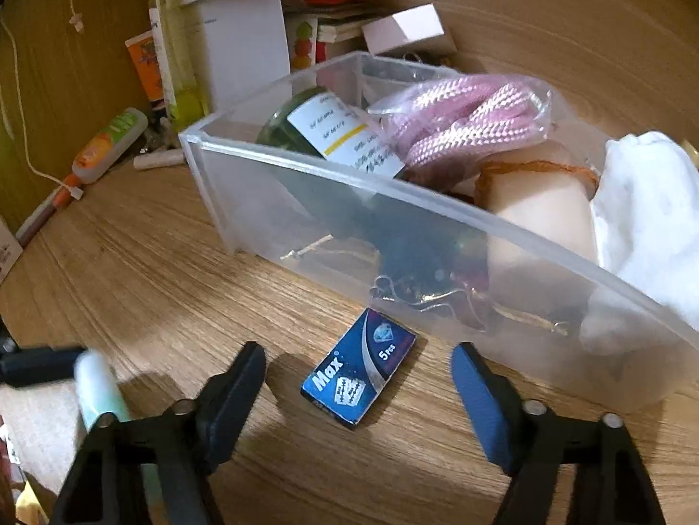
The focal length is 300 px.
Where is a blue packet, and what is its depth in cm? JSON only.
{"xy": [355, 371], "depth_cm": 11.5}
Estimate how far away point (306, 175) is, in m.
0.09
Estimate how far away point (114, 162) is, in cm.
23.6
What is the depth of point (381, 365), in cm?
11.7
